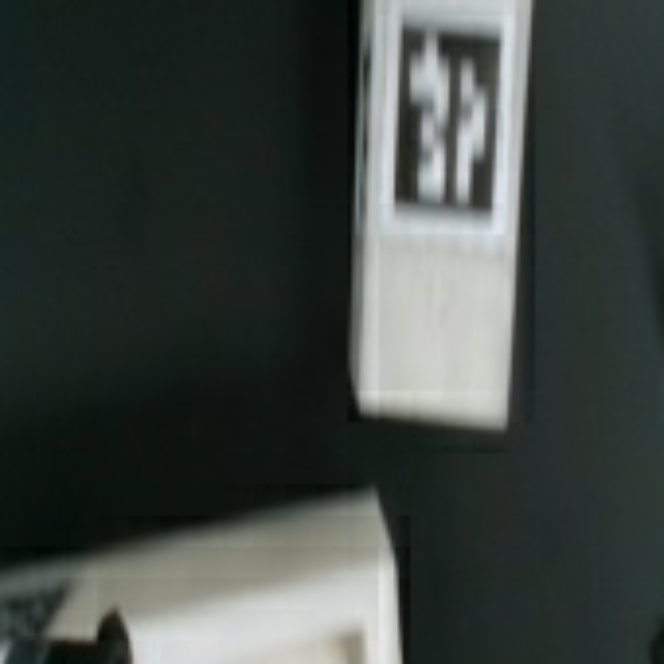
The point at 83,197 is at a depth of 0.14 metres.
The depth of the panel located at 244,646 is 0.13 metres.
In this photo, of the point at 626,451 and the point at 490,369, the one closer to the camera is the point at 490,369.
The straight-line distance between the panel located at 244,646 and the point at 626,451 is 0.10 metres.
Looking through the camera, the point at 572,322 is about 0.15 metres away.
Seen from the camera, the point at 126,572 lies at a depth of 0.14 metres.
